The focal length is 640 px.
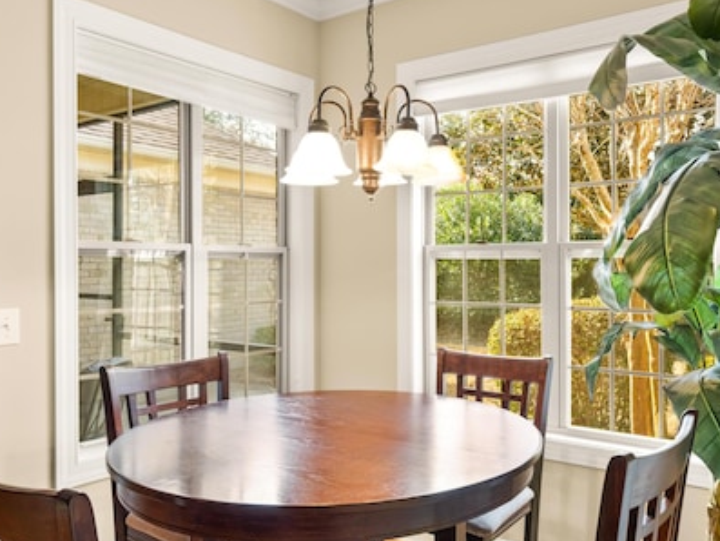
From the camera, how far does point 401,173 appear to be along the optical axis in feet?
5.97

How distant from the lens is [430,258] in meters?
3.33

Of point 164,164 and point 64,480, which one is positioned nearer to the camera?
point 64,480

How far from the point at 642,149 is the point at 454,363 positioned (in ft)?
4.04

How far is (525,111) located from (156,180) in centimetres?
177

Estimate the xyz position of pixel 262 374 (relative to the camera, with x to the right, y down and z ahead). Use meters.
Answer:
(-0.53, 0.57, 3.54)

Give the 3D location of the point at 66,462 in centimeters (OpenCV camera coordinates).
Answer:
(-113, 74, 257)

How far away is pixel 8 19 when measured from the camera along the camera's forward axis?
242 centimetres

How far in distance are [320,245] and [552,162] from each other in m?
1.41

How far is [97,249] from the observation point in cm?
282

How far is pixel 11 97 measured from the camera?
2432 mm

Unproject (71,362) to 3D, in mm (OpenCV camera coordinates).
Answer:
(-1125, 359, 2595)

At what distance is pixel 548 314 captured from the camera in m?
2.88

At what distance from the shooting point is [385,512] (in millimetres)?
1311

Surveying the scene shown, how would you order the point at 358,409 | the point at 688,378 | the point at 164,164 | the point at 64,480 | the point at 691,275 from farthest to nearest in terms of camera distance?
1. the point at 164,164
2. the point at 64,480
3. the point at 358,409
4. the point at 688,378
5. the point at 691,275

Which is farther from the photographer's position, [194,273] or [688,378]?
[194,273]

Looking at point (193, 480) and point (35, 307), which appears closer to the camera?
point (193, 480)

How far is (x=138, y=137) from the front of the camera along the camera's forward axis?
3.00 meters

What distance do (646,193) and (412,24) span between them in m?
1.96

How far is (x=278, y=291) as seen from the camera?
12.0 feet

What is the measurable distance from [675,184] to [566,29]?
153 centimetres

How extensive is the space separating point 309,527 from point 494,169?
2.22 meters

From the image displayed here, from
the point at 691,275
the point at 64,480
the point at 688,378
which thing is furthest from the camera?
the point at 64,480
